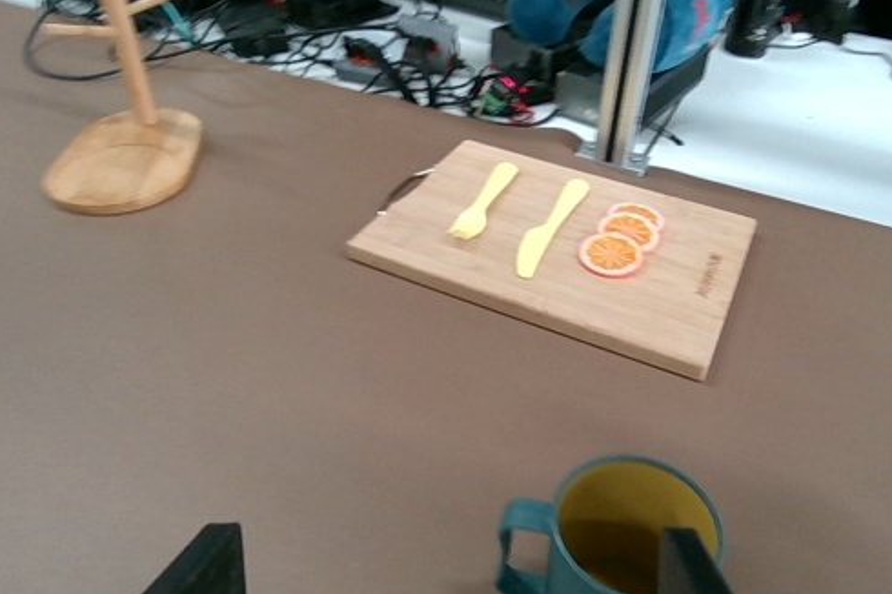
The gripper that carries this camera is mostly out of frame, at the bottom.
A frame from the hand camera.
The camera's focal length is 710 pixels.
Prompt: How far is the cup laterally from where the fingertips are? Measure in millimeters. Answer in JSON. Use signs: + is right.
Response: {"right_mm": 72}

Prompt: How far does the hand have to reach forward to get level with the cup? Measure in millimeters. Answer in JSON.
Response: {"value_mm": 216}

